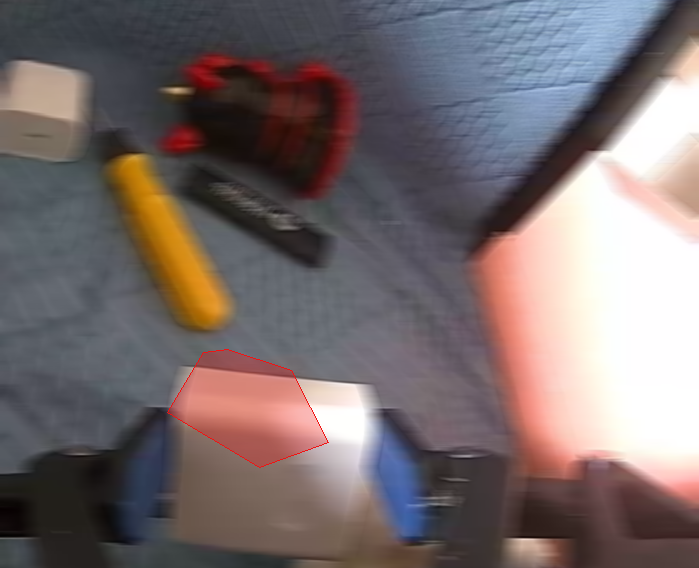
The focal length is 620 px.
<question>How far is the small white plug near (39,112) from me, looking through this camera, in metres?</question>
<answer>0.264 meters</answer>
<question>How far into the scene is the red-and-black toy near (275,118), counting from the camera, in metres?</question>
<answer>0.334 meters</answer>
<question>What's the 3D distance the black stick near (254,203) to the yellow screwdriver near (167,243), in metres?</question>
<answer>0.071 meters</answer>
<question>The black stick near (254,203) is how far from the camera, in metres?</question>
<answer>0.339 meters</answer>
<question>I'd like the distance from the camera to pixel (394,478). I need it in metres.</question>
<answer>0.119 meters</answer>
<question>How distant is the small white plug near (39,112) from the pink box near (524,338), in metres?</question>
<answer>0.308 meters</answer>
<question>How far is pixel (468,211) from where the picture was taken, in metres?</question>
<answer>0.438 meters</answer>
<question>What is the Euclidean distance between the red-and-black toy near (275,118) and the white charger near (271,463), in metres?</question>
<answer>0.241 meters</answer>
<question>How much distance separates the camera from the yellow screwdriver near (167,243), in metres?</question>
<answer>0.281 meters</answer>
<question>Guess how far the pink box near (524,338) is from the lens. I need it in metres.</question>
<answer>0.385 meters</answer>
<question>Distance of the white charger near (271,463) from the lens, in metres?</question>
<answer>0.133 meters</answer>
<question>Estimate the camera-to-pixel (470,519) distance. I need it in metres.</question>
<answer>0.082 meters</answer>
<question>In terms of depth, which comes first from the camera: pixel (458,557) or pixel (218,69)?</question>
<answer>pixel (458,557)</answer>
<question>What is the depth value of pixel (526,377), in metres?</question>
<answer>0.373 meters</answer>
